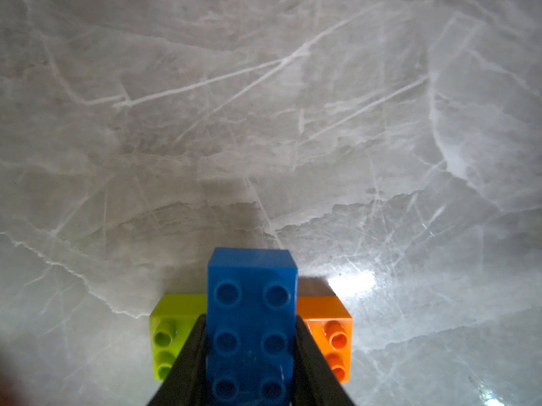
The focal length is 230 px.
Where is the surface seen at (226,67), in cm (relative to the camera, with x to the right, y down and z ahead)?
(-2.2, -6.1, 10.8)

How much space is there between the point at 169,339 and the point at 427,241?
0.14 m

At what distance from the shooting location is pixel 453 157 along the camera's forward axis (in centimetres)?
12.7

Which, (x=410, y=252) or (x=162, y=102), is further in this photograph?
(x=410, y=252)

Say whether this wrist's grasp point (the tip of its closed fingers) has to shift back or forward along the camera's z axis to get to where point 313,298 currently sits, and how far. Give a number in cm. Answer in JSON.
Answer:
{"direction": "forward", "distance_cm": 3.1}

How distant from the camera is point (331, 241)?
4.96 inches

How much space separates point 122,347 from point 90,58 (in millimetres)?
143

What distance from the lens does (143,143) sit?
4.27 inches

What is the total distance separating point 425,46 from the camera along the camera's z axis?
117 millimetres

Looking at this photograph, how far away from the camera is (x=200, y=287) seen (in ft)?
0.40

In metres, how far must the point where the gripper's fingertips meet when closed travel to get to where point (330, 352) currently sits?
0.05

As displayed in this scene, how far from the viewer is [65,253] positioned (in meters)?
0.11

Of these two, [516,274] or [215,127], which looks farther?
[516,274]

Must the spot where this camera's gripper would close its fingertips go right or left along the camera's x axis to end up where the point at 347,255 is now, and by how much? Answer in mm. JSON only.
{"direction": "right", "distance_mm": 50}

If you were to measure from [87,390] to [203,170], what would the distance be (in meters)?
0.14

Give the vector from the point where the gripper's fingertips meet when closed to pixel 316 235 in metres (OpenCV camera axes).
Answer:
(0.033, -0.033, 0.030)

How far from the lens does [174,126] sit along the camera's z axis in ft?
0.36

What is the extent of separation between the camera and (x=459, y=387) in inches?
5.80

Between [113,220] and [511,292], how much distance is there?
0.22m

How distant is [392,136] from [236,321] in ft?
0.36

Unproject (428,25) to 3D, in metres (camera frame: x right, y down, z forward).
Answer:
(0.074, -0.079, 0.116)

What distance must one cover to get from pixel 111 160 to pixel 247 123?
71mm

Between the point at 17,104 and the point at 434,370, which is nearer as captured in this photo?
the point at 17,104

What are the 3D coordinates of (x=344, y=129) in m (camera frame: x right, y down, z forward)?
(0.036, -0.035, 0.118)

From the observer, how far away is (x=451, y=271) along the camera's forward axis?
136mm
